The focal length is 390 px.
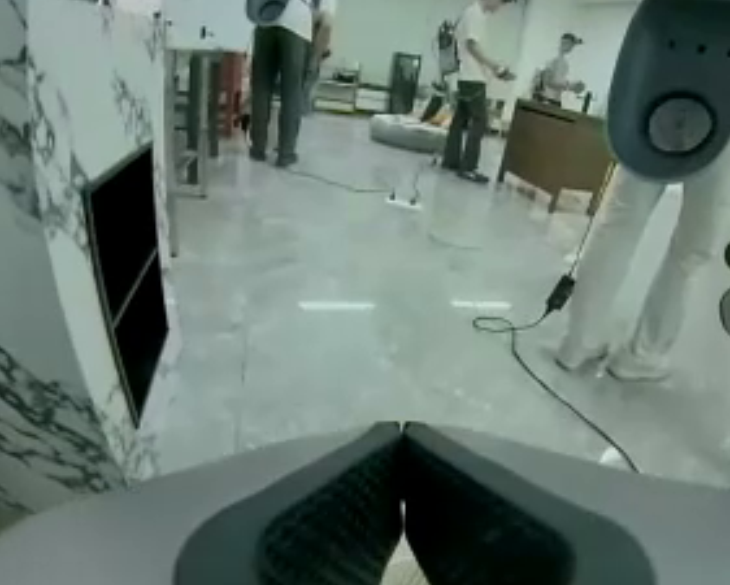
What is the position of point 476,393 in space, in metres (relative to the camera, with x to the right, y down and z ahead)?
(0.300, 0.282, 1.047)

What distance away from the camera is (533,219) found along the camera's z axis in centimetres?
240.7

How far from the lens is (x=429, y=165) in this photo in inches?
128.62

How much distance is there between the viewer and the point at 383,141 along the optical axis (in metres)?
3.808

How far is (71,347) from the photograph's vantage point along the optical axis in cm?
41.6

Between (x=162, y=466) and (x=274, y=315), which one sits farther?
(x=274, y=315)

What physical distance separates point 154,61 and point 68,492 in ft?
2.456

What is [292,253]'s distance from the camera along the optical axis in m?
1.574

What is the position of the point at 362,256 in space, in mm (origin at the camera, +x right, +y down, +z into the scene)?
(-12, -150, 1630)

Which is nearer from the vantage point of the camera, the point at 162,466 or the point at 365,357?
the point at 162,466

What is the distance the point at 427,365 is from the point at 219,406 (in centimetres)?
56.4

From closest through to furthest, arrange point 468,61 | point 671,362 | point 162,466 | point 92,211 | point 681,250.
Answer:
point 92,211 → point 162,466 → point 681,250 → point 671,362 → point 468,61

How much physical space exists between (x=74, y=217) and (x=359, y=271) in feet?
3.851

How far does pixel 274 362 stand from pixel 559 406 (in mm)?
795

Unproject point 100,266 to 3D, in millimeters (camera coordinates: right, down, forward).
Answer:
(-355, -25, 478)

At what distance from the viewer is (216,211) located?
5.989 feet

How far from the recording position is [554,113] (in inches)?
95.06

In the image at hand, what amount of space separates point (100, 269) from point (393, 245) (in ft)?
4.584

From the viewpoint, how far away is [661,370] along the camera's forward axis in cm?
113.1

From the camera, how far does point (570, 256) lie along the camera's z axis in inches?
77.44

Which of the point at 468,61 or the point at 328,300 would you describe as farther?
the point at 468,61

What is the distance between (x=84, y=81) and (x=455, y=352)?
1.103 meters

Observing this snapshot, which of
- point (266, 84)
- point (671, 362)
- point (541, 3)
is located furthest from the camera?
point (541, 3)
